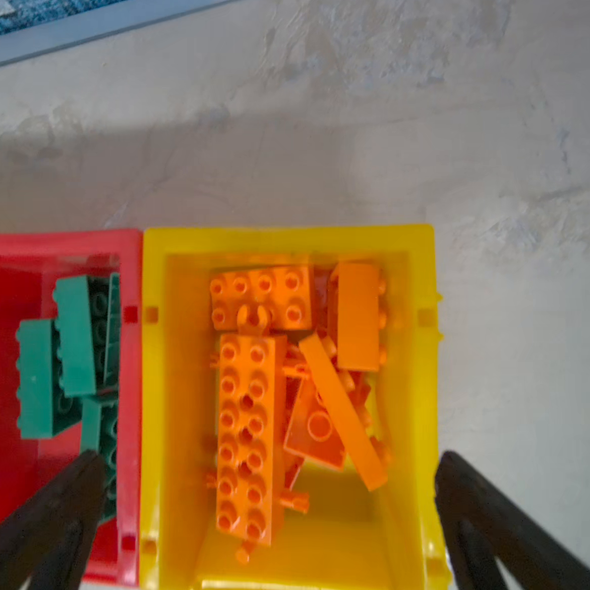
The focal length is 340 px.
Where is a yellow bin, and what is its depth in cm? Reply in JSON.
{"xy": [367, 539], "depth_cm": 19.0}
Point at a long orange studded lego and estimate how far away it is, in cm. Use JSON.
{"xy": [360, 445], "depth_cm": 14.8}
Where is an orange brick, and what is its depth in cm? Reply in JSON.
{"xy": [273, 287], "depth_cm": 18.4}
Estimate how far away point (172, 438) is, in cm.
14.6
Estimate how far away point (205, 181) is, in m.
0.223
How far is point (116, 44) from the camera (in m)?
0.235
